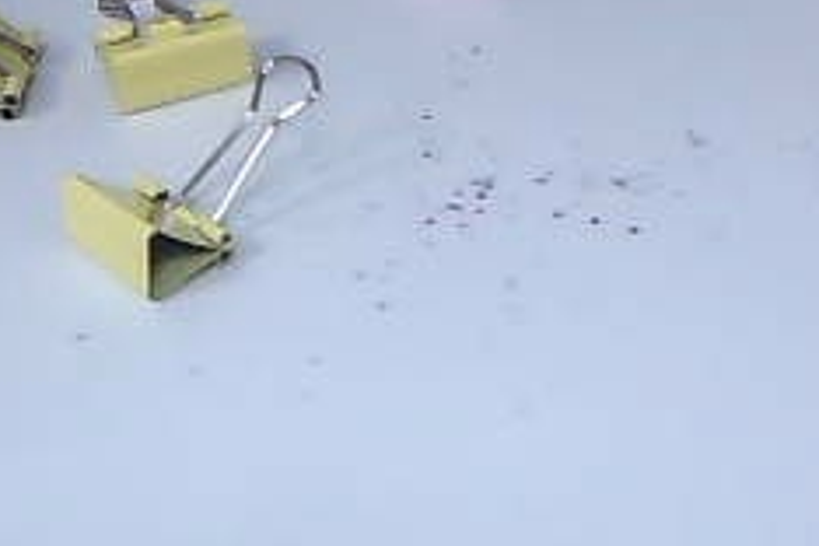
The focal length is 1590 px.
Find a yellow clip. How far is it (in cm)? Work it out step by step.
Position in the image: (176, 54)
Edges: (103, 55), (239, 20)
Apparent span = sqrt((239 - 103)^2 + (55 - 20)^2) = 140 px
Actual span ≈ 2.6 cm
Distance from the camera = focal length * actual span / apparent span = 1590 * 2.6 / 140 = 29.5 cm
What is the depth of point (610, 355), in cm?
23.0
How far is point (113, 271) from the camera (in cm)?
25.3
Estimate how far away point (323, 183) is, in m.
0.270
